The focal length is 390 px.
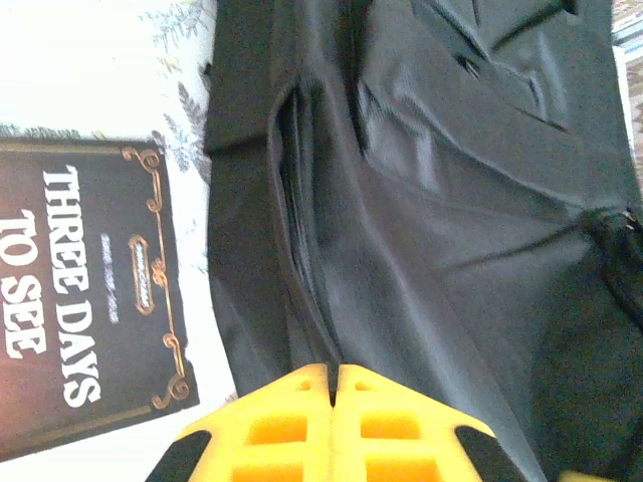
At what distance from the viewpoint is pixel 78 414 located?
176 mm

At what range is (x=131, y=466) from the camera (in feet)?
0.632

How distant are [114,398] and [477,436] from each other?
0.588 ft

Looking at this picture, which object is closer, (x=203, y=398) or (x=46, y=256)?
(x=46, y=256)

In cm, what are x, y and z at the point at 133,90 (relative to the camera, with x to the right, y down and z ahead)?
(-10.7, -8.4, 21.7)

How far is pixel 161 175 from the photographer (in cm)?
21.8

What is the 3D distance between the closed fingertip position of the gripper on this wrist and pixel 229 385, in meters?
0.146

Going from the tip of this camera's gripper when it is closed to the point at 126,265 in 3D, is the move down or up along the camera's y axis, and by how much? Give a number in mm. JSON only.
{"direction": "up", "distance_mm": 22}

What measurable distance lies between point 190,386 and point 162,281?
0.186 ft

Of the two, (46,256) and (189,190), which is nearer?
(46,256)

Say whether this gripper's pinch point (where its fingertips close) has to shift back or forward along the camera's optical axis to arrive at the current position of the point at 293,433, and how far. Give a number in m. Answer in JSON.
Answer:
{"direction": "back", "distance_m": 0.021}

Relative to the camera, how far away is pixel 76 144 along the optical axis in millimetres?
195

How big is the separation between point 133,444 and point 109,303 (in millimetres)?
71

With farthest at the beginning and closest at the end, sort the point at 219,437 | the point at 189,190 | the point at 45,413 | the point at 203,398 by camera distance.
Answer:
the point at 189,190 > the point at 203,398 > the point at 45,413 > the point at 219,437

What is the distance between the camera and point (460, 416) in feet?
0.219

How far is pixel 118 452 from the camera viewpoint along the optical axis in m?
0.190

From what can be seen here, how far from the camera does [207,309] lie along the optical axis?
0.227 meters

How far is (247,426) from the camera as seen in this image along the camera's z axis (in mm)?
68

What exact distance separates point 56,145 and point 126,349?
0.349ft

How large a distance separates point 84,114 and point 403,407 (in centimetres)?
21.6

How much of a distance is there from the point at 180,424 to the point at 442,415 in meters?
0.176

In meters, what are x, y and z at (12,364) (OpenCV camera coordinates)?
(-0.135, 0.053, 0.167)

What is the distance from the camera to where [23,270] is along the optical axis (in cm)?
17.5

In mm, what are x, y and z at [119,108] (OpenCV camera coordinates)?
(-113, -73, 212)

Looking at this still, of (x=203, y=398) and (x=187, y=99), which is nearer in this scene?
(x=203, y=398)

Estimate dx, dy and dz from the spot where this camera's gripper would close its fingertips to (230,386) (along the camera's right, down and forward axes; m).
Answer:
(-0.055, 0.047, 0.126)

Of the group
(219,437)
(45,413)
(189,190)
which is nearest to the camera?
(219,437)
